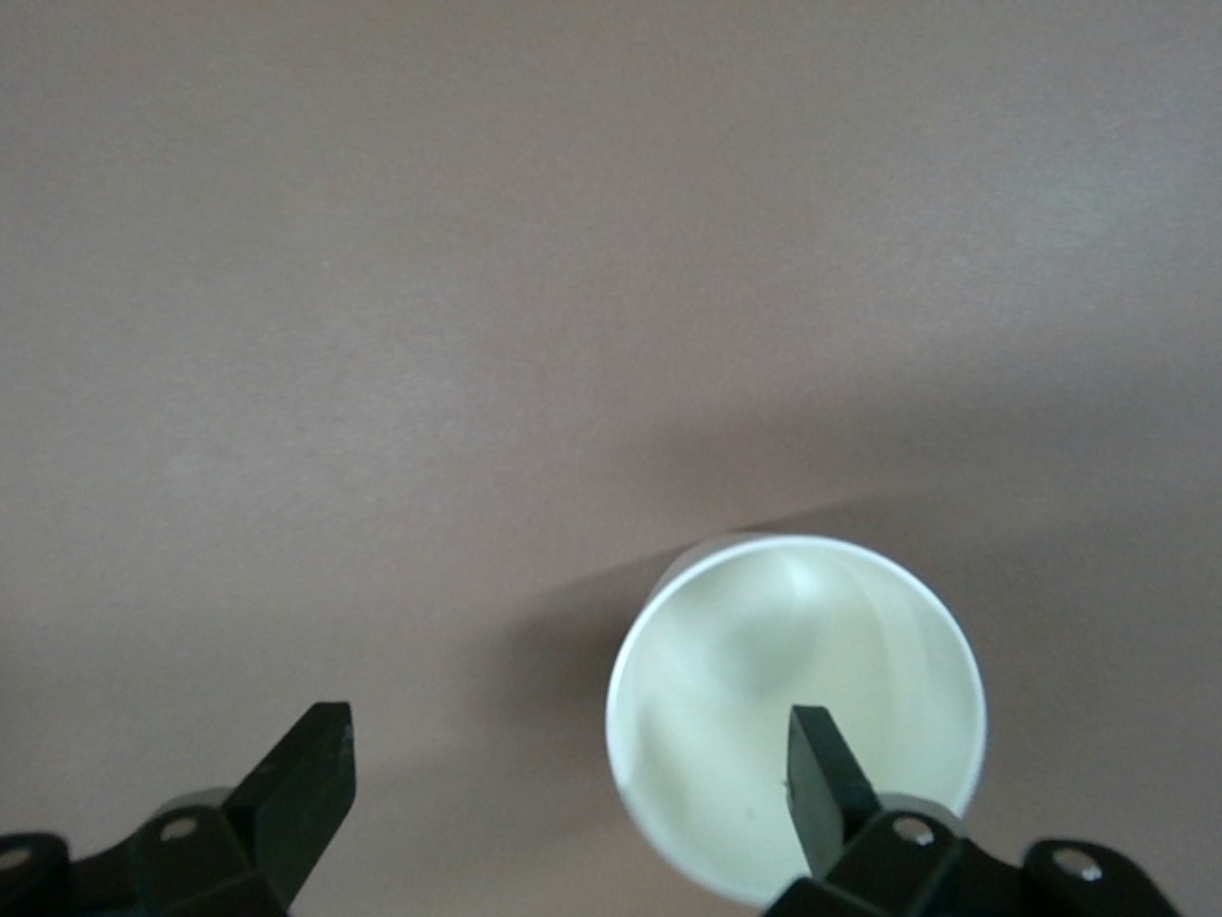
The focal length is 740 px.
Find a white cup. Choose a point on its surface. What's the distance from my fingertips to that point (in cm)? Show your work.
Where the fingertips would meet: pixel (570, 746), depth ≈ 16.4 cm
White cup: pixel (757, 625), depth ≈ 23.1 cm
Ahead = object depth − fingertip depth = 23.1 − 16.4 = 6.7 cm
Right of the fingertips ≈ 5.4 cm
Down from the fingertips ≈ -1.3 cm
Distance = √(ahead² + right² + down²) = √(6.7² + 5.4² + (-1.3)²) = 8.7 cm
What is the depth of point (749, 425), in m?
0.232
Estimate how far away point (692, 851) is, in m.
0.166
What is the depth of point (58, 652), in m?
0.242
